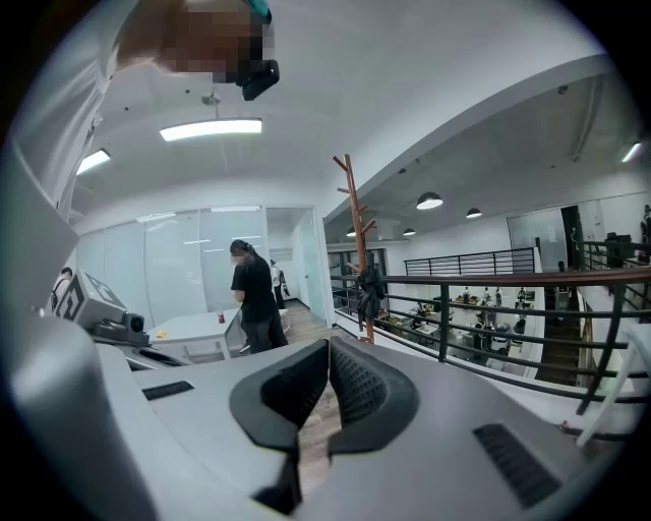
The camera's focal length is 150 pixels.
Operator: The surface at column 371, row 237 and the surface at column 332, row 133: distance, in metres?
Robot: 3.456 m
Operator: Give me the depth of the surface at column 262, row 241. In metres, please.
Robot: 2.683 m
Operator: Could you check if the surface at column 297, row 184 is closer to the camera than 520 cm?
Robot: yes
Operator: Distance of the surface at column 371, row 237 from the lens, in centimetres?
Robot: 504.7 cm
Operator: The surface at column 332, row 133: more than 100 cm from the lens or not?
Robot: yes
